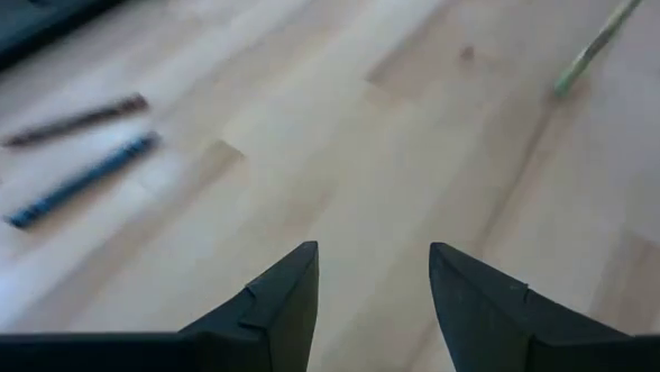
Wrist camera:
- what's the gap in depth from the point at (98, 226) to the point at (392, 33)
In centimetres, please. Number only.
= 7.8
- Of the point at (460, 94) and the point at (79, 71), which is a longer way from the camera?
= point at (79, 71)
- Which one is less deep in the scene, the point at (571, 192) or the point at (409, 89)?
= point at (571, 192)
